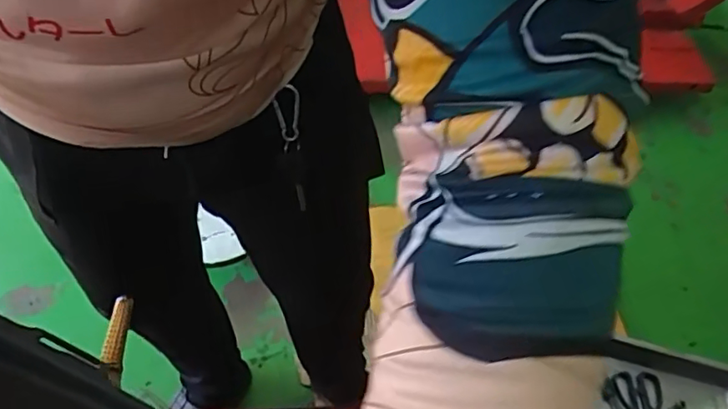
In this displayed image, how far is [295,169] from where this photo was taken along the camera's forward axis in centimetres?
57.4

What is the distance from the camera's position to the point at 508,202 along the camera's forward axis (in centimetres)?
19.3

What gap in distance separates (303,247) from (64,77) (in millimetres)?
356

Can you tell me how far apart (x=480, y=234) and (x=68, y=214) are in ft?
1.869

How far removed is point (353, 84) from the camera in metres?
0.558

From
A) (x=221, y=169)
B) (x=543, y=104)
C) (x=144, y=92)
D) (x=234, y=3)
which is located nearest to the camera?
(x=543, y=104)

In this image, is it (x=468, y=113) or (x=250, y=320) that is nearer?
(x=468, y=113)

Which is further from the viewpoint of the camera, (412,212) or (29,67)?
(29,67)

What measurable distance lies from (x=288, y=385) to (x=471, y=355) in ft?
3.614

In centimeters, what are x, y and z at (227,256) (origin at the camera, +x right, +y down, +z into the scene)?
(-28.5, 10.9, 118.9)

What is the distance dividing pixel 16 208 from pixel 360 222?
4.311 ft

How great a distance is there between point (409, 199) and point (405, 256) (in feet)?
0.086

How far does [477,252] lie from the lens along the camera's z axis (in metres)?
0.194

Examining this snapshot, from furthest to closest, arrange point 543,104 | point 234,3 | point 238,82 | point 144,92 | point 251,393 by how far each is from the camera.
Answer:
1. point 251,393
2. point 238,82
3. point 144,92
4. point 234,3
5. point 543,104

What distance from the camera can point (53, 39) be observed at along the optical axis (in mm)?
264

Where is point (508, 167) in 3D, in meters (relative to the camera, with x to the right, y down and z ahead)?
(0.050, -0.013, 0.199)

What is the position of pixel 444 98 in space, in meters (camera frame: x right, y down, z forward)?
(0.029, -0.038, 0.203)

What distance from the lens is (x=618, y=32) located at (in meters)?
0.190

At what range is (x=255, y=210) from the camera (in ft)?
1.944

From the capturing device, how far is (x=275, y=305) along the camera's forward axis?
51.84 inches

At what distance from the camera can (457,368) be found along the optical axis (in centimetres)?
18.2

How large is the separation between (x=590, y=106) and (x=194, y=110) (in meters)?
0.287

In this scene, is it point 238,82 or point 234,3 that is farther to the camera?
point 238,82
